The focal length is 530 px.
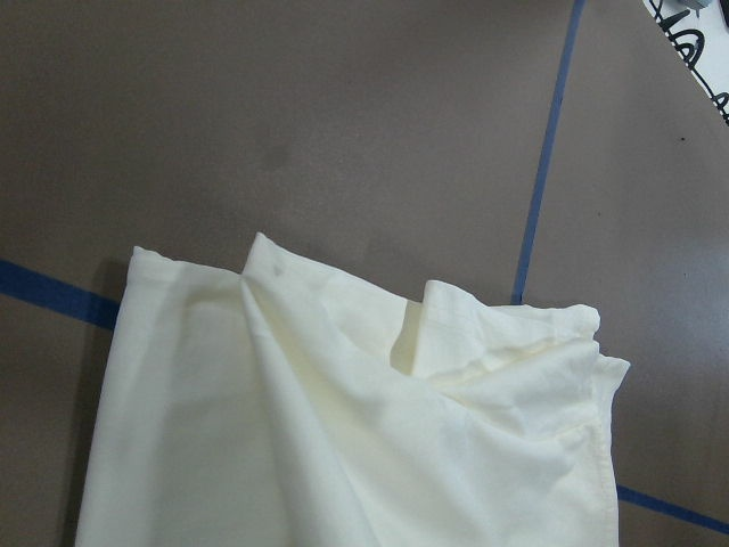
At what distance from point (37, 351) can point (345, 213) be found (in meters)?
0.14

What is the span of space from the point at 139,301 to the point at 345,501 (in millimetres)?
104

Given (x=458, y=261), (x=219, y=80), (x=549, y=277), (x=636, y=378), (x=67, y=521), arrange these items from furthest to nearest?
(x=636, y=378)
(x=549, y=277)
(x=458, y=261)
(x=219, y=80)
(x=67, y=521)

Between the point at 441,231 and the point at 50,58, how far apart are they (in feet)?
0.62

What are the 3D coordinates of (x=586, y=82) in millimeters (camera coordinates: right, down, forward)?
(164, -144, 392)

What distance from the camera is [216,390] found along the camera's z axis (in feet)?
0.64

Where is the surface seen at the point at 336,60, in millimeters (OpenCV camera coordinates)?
(-14, -103, 252)

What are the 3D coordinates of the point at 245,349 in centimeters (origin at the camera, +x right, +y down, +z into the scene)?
(-4.5, 2.8, 20.2)

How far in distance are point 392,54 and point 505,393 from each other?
0.19 meters

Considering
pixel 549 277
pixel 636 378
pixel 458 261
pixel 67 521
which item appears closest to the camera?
pixel 67 521

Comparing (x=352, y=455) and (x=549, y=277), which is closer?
(x=352, y=455)

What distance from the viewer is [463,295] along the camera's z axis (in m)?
0.27

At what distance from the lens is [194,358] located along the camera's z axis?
192 millimetres

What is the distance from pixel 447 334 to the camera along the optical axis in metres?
0.27

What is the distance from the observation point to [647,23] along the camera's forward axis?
46.3cm

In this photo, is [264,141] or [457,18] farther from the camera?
[457,18]

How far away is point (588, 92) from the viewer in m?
0.39

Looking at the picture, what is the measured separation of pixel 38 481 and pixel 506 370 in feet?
0.71

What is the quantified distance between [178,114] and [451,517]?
0.22 metres

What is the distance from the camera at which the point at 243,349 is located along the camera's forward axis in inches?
7.92

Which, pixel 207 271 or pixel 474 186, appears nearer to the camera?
pixel 207 271

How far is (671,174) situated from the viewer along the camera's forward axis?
1.546 ft

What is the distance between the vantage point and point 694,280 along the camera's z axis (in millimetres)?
488
